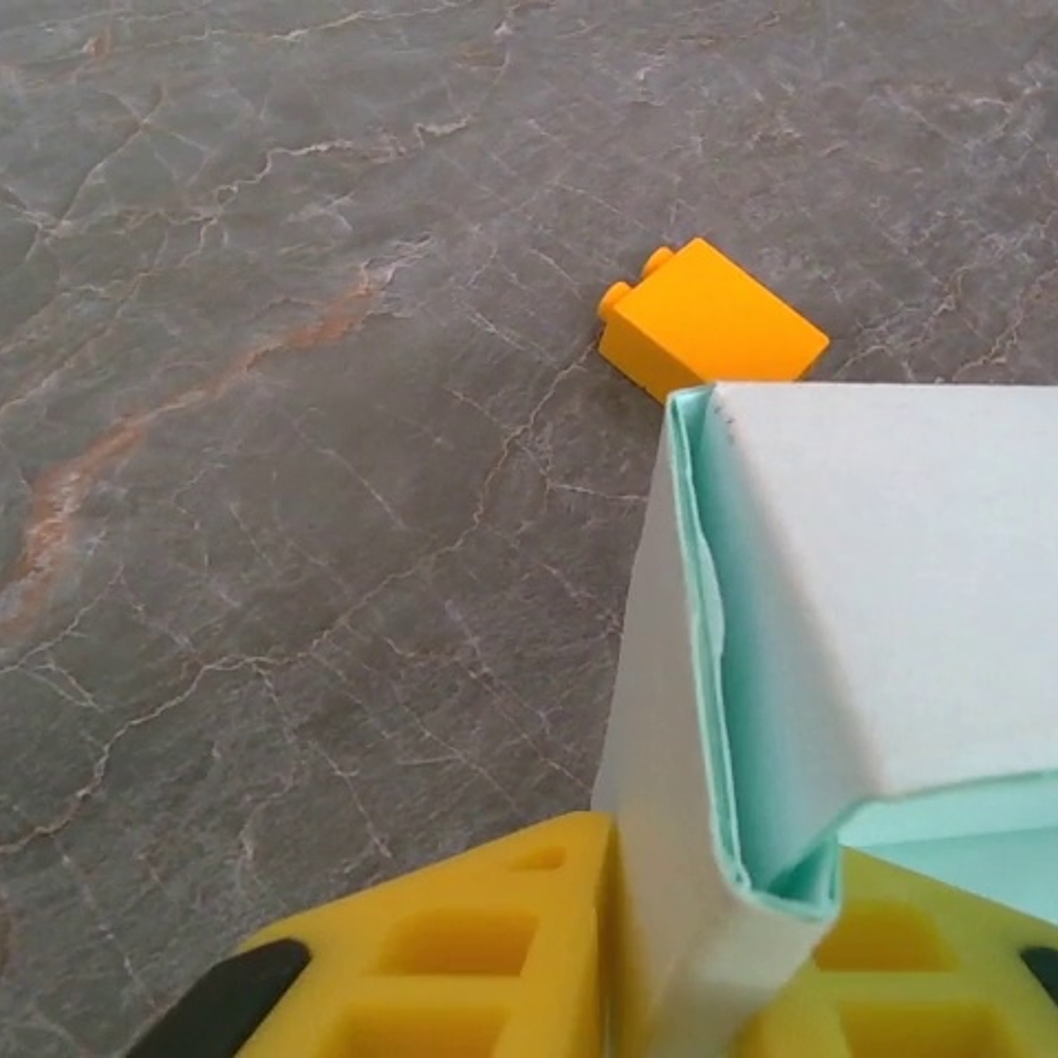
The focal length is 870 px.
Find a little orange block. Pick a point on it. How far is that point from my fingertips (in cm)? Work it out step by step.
Where the fingertips would meet: pixel (661, 852), depth ≈ 9.4 cm
Little orange block: pixel (713, 331), depth ≈ 18.2 cm
Ahead = object depth − fingertip depth = 18.2 − 9.4 = 8.8 cm
Right of the fingertips ≈ 1.2 cm
Down from the fingertips ≈ -7.6 cm
Straight-line distance = √(ahead² + right² + down²) = √(8.8² + 1.2² + (-7.6)²) = 11.7 cm
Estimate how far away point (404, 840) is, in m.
0.137
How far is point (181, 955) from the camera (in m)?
0.123
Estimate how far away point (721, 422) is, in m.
0.067
